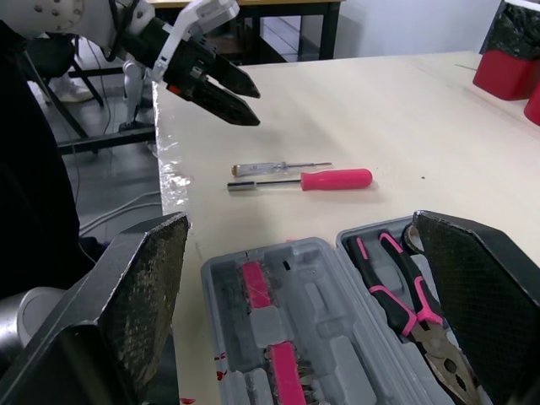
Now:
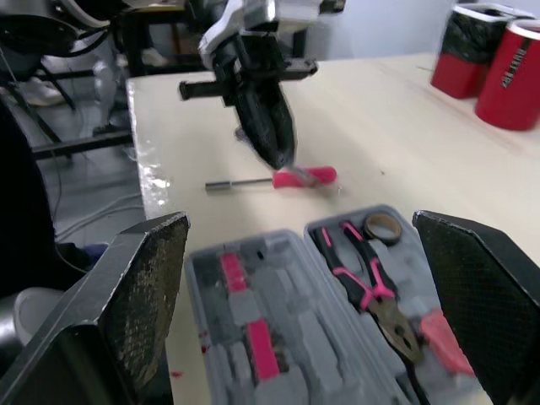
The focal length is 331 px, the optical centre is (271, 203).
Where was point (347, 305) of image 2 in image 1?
[387, 331]
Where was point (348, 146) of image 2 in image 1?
[385, 147]
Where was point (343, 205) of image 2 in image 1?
[380, 212]
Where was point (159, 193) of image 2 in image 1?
[179, 192]
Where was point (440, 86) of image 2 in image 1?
[484, 86]
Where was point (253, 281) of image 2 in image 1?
[278, 296]
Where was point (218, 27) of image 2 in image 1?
moved
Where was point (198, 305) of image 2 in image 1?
[215, 321]
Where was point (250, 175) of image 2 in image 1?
[277, 176]
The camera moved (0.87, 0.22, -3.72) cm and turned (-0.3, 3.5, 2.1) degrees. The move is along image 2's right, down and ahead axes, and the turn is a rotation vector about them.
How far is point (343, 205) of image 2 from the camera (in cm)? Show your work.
Same point in image 1: (380, 212)
Lens distortion: small
With the camera's turn undone = (380, 212) rotated by (0.3, -3.5, -2.1) degrees = (358, 207)
Disparity in x = 358 - 343 = 15 px
Pixels from centre = 358 - 271 = 87 px
Depth = (focal length × move right - pixels from centre × move ahead) / disparity = (331 × 0.87 - 87 × (-3.72)) / 15 = (287.97 - (-323.64)) / 15 = 611.61 / 15 = 40.8 cm
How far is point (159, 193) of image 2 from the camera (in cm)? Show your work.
Same point in image 1: (179, 192)
Lens distortion: small
With the camera's turn undone = (179, 192) rotated by (0.3, -3.5, -2.1) degrees = (156, 194)
Disparity in x = 156 - 159 = -3 px, too small to triangulate
Depth ≈ 41.6 cm
